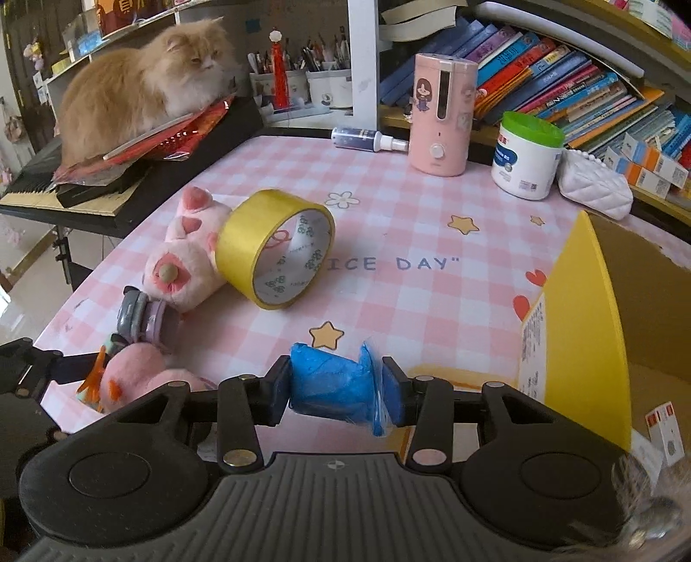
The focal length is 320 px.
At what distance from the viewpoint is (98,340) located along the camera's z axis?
24.3 cm

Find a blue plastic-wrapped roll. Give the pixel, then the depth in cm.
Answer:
(333,385), 12.2 cm

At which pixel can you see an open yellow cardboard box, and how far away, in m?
(596, 324), 0.109 m

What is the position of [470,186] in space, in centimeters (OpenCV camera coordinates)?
(18.4, -13.5, 39.0)

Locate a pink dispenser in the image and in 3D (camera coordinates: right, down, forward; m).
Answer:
[441,117], at (0.134, -0.210, 0.346)

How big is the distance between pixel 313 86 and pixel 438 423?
2.351 ft

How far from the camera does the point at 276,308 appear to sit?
0.252 m

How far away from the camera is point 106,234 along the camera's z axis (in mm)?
408

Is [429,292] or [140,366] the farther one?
[429,292]

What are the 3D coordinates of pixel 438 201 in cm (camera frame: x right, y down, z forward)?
(12.5, -10.3, 36.4)

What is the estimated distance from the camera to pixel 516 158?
1.110ft

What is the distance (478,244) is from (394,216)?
0.314 feet

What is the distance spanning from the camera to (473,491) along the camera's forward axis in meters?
0.045

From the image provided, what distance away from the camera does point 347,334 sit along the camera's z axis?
242 millimetres

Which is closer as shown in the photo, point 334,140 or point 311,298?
point 311,298

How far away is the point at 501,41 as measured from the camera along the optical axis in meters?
0.353

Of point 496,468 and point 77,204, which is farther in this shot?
point 77,204

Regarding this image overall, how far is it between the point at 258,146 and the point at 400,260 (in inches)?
14.17

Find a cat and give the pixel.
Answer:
[143, 91]

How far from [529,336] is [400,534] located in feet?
0.697

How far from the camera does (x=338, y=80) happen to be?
57.6cm
